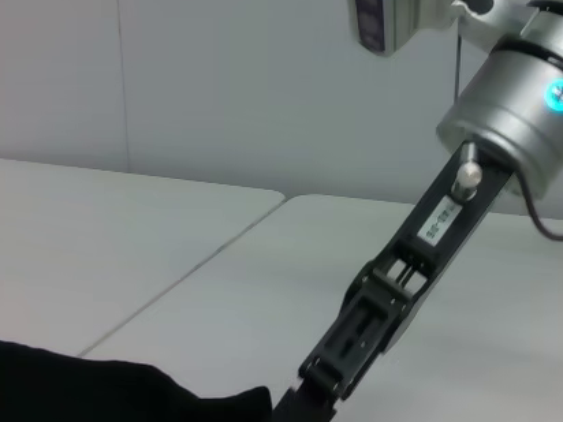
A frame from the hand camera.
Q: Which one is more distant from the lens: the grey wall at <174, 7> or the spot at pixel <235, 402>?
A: The grey wall at <174, 7>.
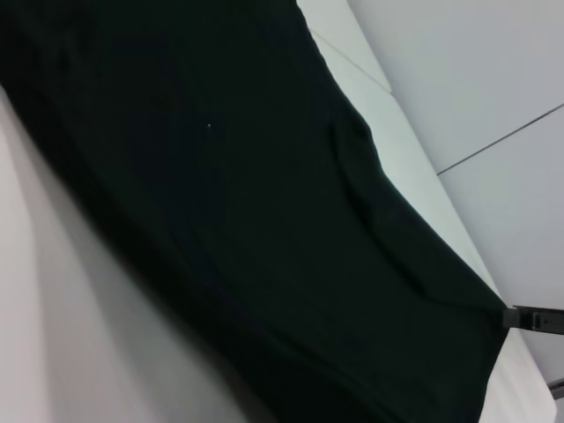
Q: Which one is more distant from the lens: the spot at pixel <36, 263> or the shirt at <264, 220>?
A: The shirt at <264, 220>.
